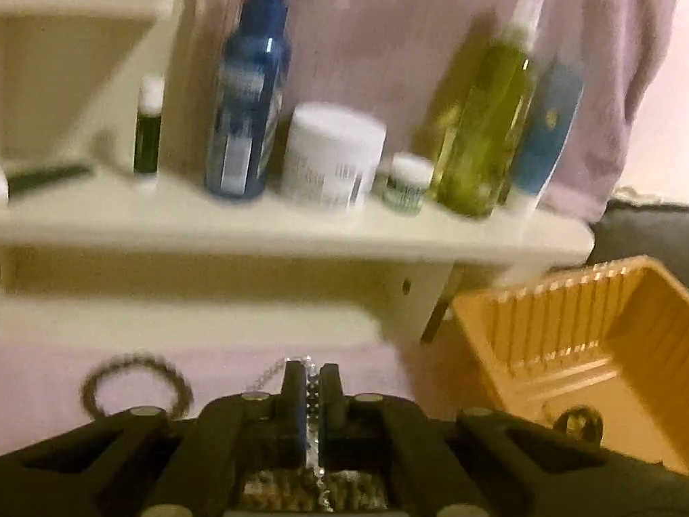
the white jar @ <334, 143> width (real) ... 0.059 m
the yellow tray depth from viewpoint ... 0.385 m
